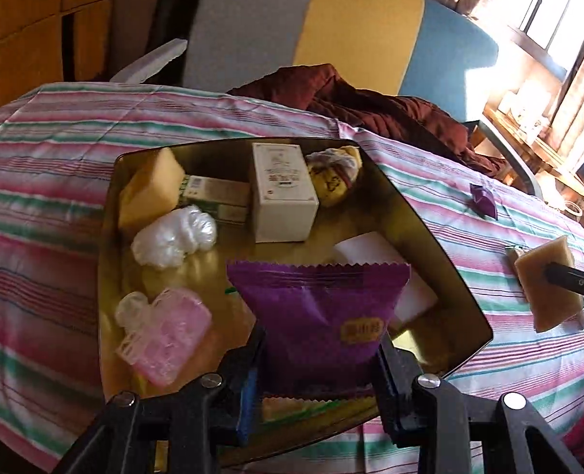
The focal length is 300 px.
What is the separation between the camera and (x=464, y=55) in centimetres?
80.1

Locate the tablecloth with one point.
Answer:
(36, 208)

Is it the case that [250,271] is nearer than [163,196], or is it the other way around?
[250,271]

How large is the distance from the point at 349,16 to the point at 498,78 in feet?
2.893

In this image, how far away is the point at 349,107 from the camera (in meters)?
0.603

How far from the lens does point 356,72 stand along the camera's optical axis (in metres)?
0.866

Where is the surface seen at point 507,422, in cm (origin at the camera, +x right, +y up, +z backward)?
(5.3, -4.7, -4.8)

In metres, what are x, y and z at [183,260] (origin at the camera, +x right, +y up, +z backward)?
(-0.094, -0.020, -0.244)

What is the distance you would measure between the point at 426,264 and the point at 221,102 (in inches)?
15.92

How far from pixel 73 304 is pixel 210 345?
0.420ft

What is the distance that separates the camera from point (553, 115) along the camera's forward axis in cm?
106.2

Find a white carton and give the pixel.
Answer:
(281, 198)

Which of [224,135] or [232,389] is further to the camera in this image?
[224,135]

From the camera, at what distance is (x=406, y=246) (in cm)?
28.5

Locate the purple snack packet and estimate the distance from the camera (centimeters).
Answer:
[320, 318], 8.4 centimeters

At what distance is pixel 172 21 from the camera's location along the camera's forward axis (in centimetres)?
78.8

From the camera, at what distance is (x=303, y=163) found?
0.287 metres

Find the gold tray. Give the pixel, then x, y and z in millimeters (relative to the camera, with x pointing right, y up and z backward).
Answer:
(440, 256), at (133, -17, -243)

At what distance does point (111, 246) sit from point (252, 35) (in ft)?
2.916

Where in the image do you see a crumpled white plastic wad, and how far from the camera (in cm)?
[173, 237], 22.5 cm

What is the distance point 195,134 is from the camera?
1.249 ft

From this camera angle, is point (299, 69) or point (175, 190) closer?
point (175, 190)
